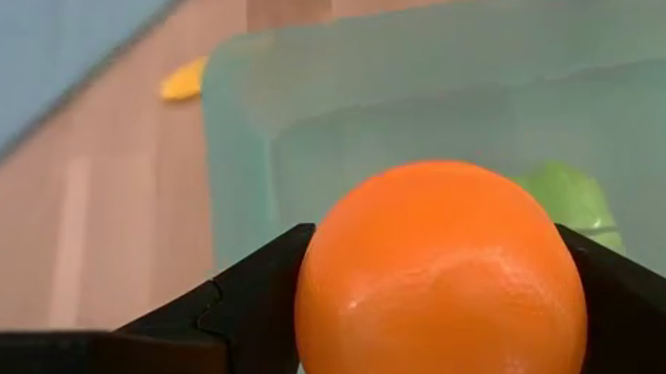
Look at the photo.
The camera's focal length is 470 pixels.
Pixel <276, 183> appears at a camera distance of 0.24 m.
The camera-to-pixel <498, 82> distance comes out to 0.24 m.
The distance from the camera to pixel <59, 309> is 0.23 m.
